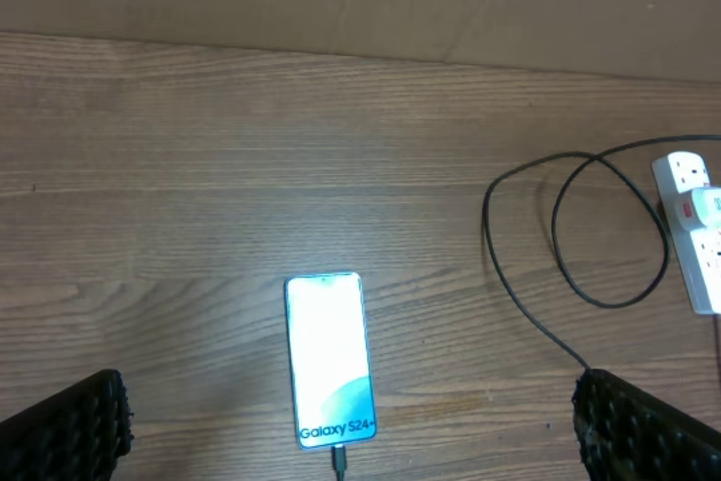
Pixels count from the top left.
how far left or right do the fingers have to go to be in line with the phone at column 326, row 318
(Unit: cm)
Looks like 1.1 centimetres to the left.
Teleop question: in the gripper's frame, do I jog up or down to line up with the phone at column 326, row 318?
The gripper should go down.
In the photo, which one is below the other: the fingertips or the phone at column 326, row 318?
The fingertips appear below the phone at column 326, row 318 in the photo.
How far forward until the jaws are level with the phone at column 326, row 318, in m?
0.274 metres ahead.
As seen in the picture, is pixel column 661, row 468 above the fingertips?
No.
